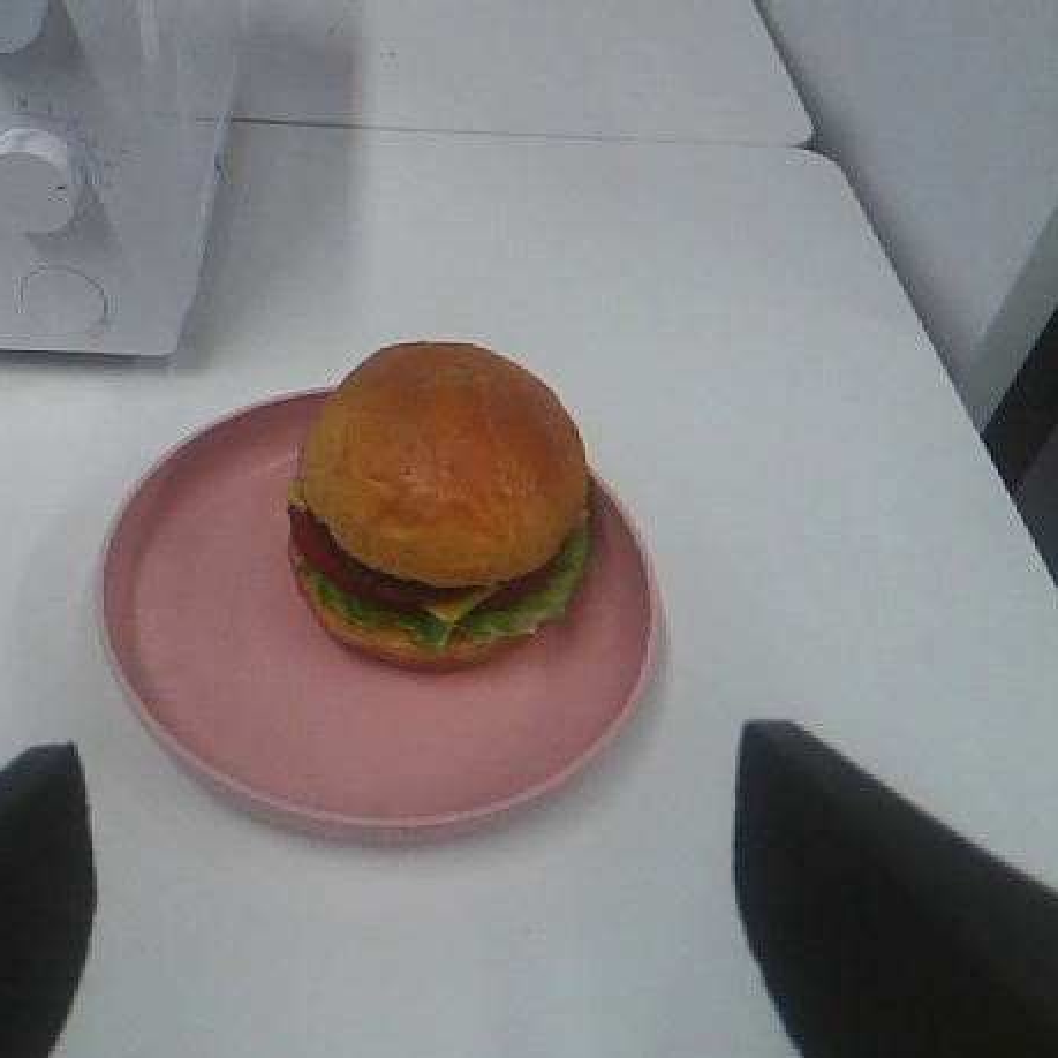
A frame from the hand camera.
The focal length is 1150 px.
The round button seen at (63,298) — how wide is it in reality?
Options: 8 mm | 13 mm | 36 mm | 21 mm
36 mm
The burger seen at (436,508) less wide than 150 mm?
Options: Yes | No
Yes
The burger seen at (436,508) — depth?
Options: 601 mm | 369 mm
369 mm
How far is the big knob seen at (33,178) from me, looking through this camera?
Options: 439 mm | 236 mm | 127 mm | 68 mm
439 mm
